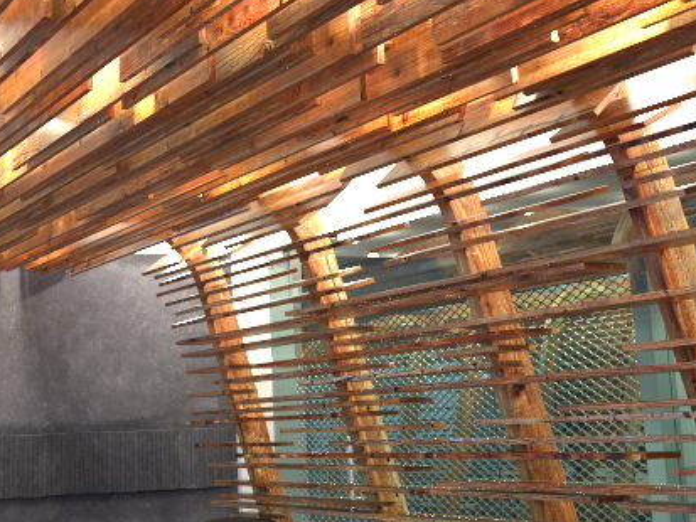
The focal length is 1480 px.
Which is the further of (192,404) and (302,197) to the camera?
(192,404)

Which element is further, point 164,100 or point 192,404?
point 192,404

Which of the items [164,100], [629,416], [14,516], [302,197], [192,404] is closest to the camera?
[164,100]

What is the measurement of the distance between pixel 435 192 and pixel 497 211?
1857 millimetres

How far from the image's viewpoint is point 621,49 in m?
5.03

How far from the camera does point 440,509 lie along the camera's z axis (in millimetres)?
9596

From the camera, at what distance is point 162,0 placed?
414cm

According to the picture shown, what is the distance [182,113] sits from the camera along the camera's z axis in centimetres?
571

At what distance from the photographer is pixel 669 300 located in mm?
5891

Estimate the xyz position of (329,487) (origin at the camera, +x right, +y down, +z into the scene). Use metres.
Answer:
(-0.11, 1.28, 8.73)

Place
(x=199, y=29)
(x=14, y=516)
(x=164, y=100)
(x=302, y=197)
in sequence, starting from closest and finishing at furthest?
(x=199, y=29) → (x=164, y=100) → (x=302, y=197) → (x=14, y=516)

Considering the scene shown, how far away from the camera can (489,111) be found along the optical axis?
6.16 meters

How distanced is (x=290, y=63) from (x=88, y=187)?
256cm

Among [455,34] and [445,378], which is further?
[445,378]

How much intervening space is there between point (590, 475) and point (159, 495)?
432 centimetres

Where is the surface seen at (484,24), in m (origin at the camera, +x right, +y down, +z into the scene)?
(0.43, -0.74, 4.57)

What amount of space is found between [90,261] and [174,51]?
245 inches

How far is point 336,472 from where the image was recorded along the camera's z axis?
429 inches

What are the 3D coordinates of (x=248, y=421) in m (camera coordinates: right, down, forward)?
(-0.63, 0.99, 9.46)

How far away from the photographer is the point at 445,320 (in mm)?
9535

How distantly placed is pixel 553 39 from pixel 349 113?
1311 millimetres

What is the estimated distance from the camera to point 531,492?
7.04m

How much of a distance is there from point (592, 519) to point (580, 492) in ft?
4.49
